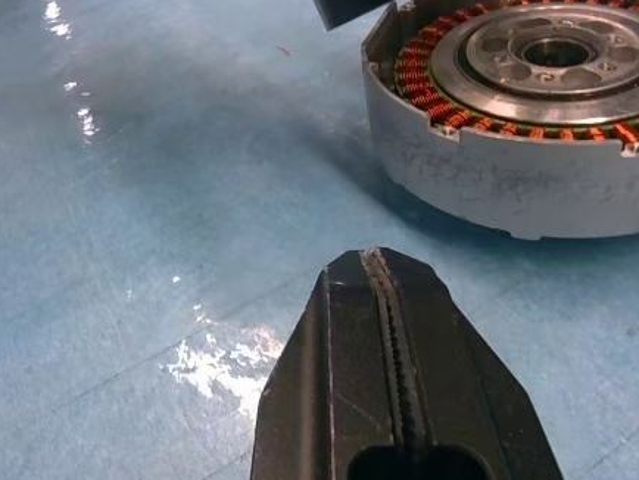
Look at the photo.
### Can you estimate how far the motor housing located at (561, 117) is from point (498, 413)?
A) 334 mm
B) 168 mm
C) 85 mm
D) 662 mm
C

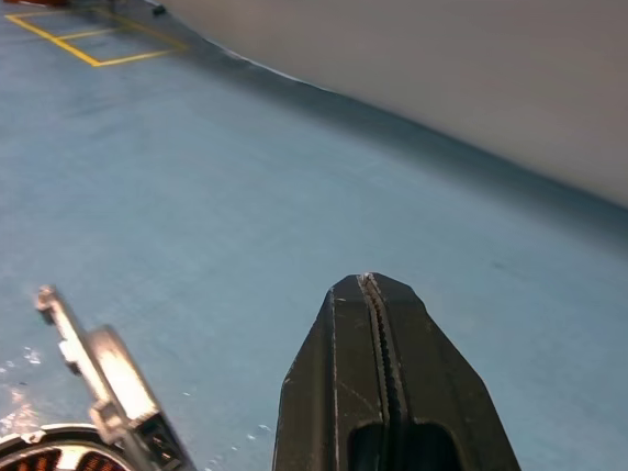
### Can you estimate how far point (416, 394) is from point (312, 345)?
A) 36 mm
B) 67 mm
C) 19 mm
C

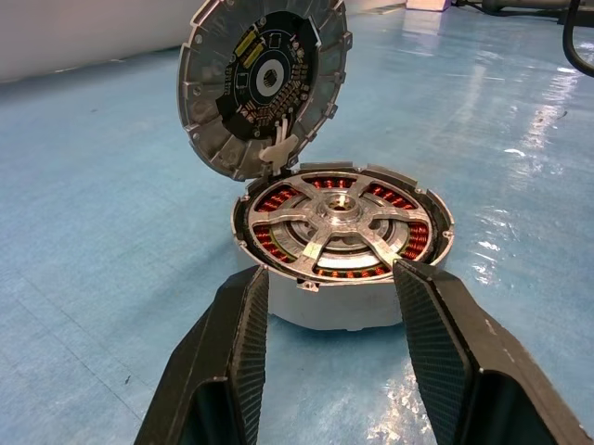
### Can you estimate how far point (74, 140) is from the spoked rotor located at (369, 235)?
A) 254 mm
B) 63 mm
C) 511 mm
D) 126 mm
A

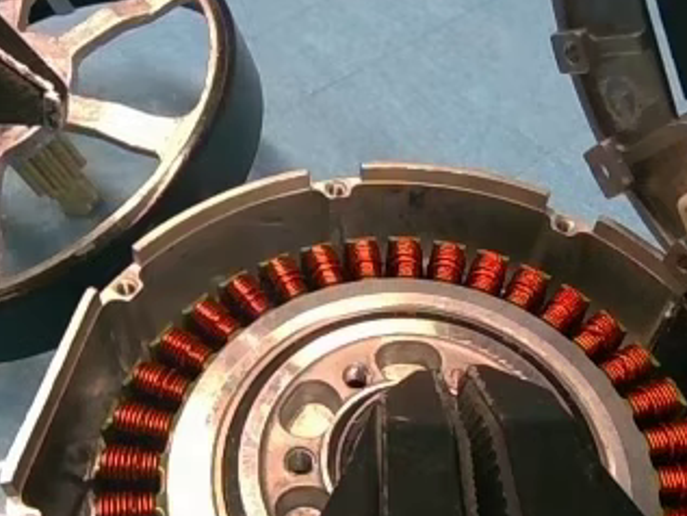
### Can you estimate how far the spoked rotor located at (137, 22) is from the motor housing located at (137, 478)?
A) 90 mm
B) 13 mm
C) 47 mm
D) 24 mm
A

